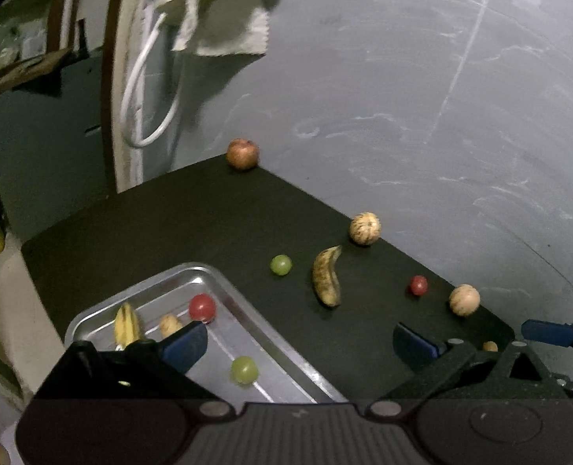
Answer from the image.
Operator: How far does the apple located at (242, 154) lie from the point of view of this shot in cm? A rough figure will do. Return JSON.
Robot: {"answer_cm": 55}
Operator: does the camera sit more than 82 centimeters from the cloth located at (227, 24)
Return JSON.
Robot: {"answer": false}
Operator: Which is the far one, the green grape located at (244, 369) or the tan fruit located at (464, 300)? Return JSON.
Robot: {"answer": "tan fruit"}
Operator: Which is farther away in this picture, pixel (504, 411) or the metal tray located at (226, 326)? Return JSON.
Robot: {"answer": "metal tray located at (226, 326)"}
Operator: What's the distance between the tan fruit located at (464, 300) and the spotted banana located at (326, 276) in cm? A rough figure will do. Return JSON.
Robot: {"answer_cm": 23}
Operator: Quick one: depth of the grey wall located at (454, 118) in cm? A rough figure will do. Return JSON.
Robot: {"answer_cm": 36}
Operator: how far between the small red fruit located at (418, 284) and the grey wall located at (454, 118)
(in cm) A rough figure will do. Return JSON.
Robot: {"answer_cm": 26}
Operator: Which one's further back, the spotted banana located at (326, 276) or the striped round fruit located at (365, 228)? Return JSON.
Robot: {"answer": "striped round fruit"}
